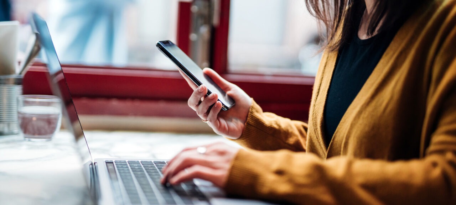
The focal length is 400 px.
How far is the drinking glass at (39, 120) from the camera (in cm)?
98.6
